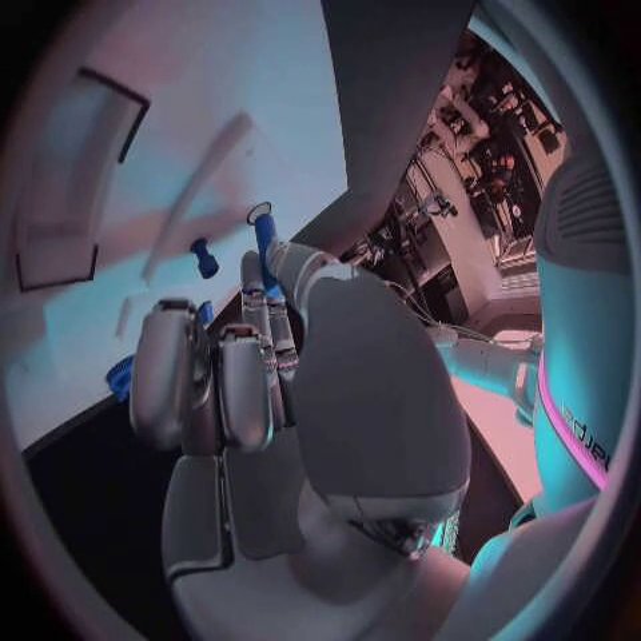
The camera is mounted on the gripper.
Operator: Quick one: depth of the surface at [339, 218] in cm?
Robot: 28.8
Operator: How far does the surface at [342, 212] lie from the point of view of this shot in cm?
Robot: 27.4
Operator: Depth to the surface at [170, 202], please. (in cm)
Robot: 6.9
Operator: Is the surface at [198, 170] less than 4.6cm out from the lens? Answer yes or no.
Robot: no
Operator: What distance is the surface at [472, 374] from the camera at in cm?
Robot: 32.8
Operator: What is the depth value of the surface at [218, 187] in cm?
Robot: 8.2
Operator: Tell me how far into the scene the surface at [191, 270] sits, measured from the camera. (in cm)
Robot: 12.4
